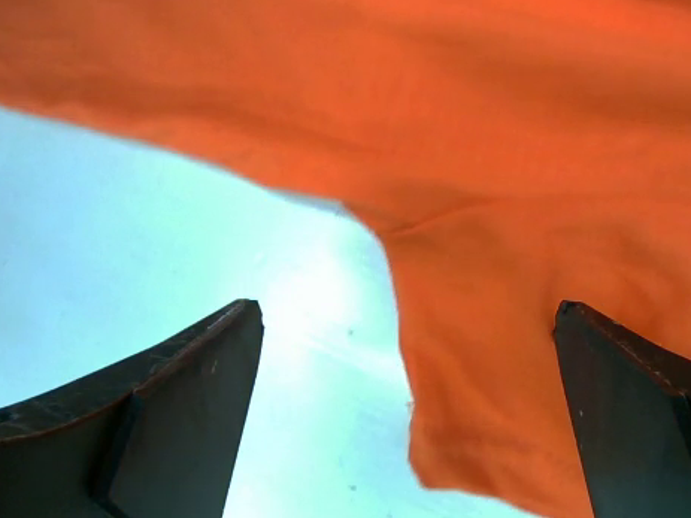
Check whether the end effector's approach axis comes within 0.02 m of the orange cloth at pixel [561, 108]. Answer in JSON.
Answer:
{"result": false}
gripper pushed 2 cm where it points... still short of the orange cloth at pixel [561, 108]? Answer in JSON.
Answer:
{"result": true}
